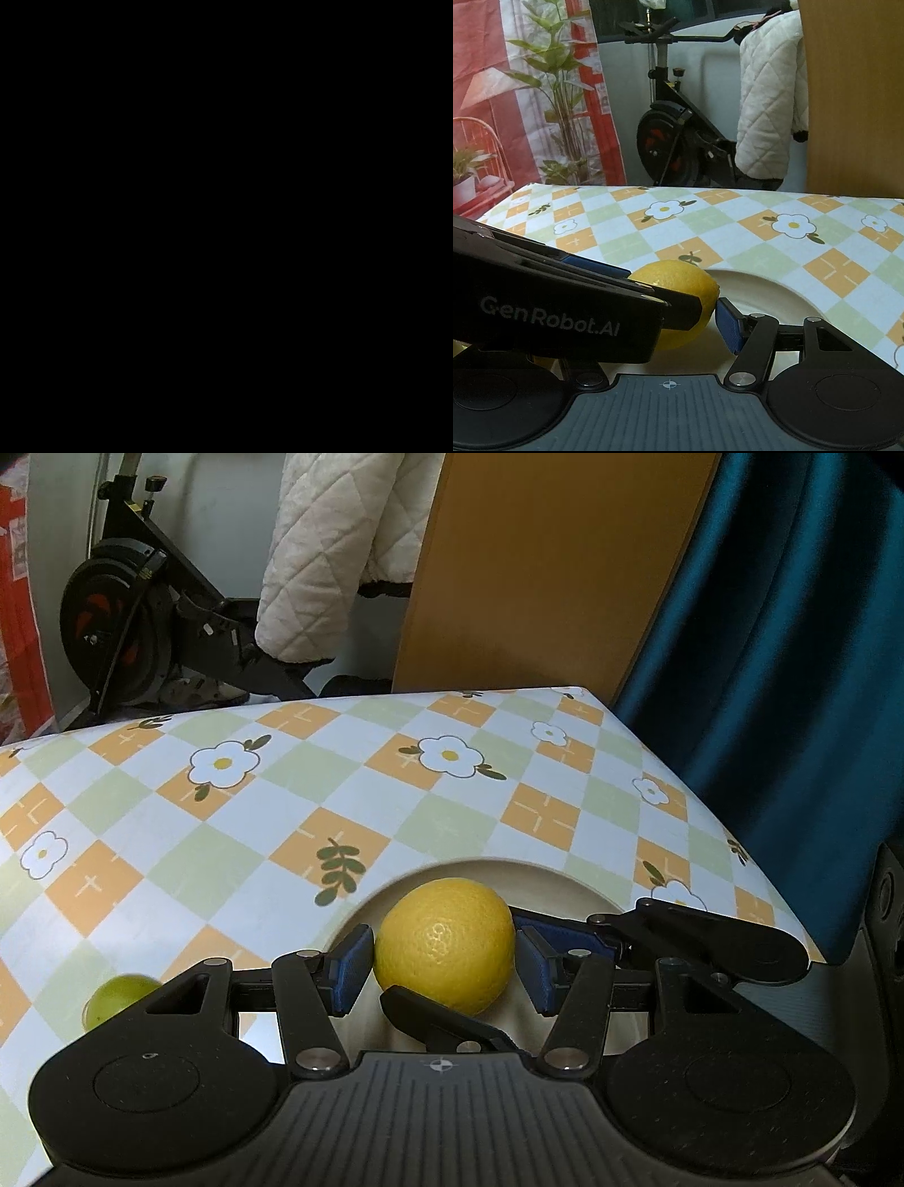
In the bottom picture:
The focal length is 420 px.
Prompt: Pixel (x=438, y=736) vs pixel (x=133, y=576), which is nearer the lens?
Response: Pixel (x=438, y=736).

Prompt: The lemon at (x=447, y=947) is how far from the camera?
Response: 14.3 cm.

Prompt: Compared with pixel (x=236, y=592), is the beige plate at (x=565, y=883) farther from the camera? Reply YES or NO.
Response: NO.

